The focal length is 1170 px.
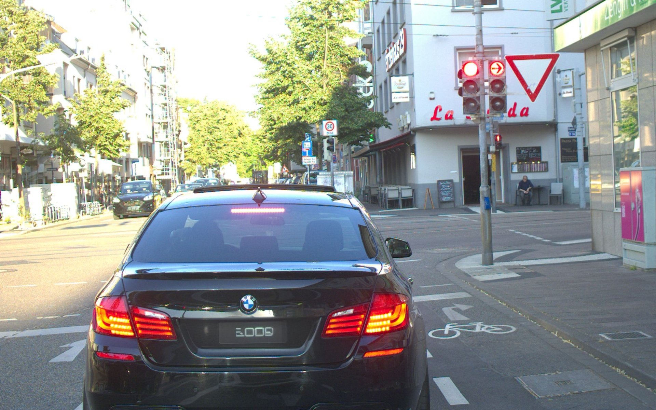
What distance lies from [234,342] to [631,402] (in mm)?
3096

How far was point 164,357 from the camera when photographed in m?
5.65

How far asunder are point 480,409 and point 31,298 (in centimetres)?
912

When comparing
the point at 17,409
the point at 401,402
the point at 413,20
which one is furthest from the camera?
the point at 413,20

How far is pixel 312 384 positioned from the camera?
18.3 ft

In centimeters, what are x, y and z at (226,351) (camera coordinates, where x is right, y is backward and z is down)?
(-47, -556, 71)

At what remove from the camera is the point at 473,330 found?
11.1m

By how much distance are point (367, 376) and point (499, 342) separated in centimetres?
504

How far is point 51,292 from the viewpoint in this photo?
52.6ft

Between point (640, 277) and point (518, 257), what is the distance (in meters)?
4.68

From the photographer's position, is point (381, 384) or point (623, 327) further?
point (623, 327)

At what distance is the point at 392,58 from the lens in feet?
205

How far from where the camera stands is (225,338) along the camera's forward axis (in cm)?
559

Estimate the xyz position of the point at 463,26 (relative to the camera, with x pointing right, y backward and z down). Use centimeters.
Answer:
(548, -4666, -689)

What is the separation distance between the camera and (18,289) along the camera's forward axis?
652 inches

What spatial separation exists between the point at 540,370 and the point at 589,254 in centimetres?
1049

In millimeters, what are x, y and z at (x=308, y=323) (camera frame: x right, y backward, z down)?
(-81, -5589, 583)

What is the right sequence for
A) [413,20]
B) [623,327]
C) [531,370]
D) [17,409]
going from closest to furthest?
[17,409], [531,370], [623,327], [413,20]

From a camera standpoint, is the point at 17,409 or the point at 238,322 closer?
the point at 238,322

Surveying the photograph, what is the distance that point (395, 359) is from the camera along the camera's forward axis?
5622mm

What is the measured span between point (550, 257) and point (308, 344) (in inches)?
545

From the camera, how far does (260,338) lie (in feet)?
18.4
